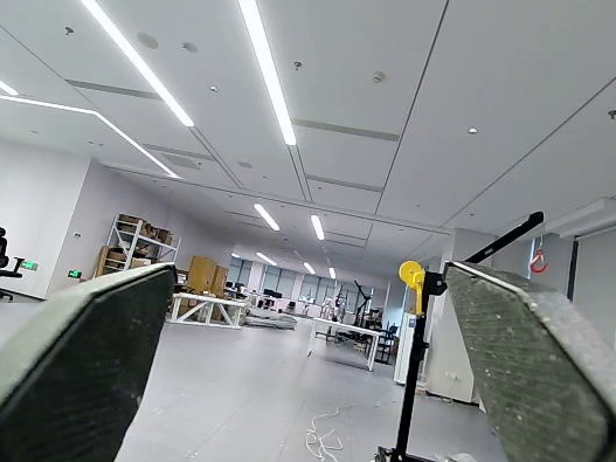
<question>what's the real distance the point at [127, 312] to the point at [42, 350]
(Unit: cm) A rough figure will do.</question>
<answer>2 cm.</answer>
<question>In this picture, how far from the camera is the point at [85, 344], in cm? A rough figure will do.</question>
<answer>6 cm.</answer>
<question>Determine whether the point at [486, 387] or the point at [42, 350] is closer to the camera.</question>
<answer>The point at [42, 350].</answer>
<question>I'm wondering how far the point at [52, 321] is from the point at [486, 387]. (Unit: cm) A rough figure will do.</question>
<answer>9 cm.</answer>
